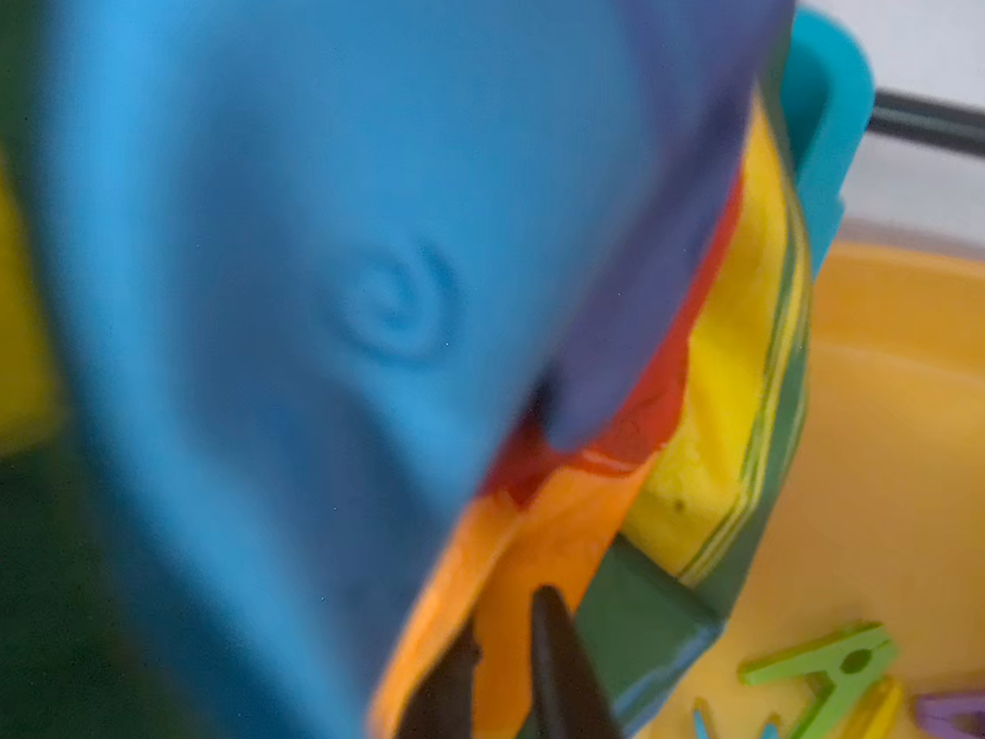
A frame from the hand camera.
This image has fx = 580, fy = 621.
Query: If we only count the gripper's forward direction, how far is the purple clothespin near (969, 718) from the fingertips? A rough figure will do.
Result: 6cm
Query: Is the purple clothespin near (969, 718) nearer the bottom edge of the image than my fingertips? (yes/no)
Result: Yes
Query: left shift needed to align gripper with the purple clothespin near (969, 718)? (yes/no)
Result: No
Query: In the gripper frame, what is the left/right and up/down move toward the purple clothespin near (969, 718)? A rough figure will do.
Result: Right: 17cm; down: 13cm
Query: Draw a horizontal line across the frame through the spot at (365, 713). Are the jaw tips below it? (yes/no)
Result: No
